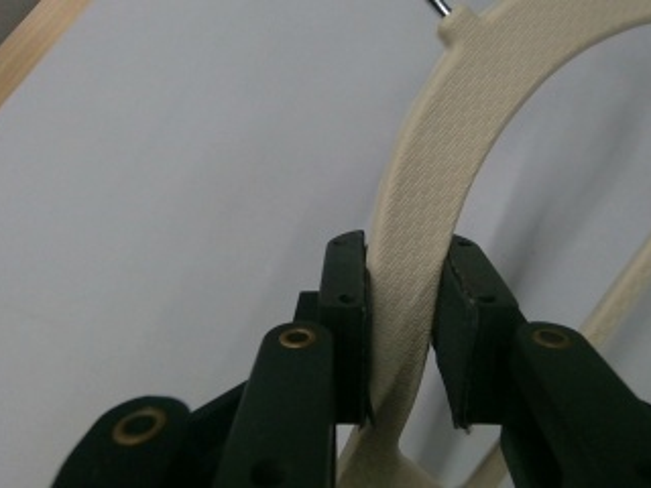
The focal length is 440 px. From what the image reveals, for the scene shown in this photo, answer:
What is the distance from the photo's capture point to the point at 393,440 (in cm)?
9.2

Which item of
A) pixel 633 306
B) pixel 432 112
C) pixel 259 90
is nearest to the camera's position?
pixel 432 112

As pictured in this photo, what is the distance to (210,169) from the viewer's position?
205 millimetres

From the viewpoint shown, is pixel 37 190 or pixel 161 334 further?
pixel 37 190

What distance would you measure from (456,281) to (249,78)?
0.175m

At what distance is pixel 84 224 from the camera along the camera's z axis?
21.5 cm

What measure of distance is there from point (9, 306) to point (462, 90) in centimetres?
22.0

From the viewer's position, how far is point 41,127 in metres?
0.254

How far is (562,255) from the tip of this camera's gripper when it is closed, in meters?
0.069

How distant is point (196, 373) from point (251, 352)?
2.3cm

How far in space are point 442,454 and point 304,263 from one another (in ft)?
0.267

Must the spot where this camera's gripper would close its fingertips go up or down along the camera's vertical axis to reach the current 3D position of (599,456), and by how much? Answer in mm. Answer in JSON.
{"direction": "down", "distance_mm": 16}

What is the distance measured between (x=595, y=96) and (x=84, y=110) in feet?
0.819

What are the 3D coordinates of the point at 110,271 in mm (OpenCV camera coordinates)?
(-94, 12, 200)

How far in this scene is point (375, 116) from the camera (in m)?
0.188

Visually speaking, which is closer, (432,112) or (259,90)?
(432,112)

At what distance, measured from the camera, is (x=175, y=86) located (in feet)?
0.767

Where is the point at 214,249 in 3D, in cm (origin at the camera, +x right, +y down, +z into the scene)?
(-4.6, 0.2, 18.7)

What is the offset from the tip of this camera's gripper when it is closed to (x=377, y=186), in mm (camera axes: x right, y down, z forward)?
(3, -30, 60)

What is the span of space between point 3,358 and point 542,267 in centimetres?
22.3

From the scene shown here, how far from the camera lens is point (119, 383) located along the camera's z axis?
0.580ft

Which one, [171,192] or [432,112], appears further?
[171,192]

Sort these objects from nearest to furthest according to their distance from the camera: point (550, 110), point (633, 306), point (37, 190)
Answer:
1. point (633, 306)
2. point (550, 110)
3. point (37, 190)

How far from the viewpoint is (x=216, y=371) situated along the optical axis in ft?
0.541

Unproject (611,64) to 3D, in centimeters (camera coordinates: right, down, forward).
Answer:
(11.1, -7.0, 16.3)

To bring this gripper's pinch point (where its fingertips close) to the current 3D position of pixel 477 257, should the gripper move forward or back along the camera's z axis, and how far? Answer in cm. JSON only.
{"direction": "back", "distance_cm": 2.3}

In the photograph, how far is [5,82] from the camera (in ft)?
1.053
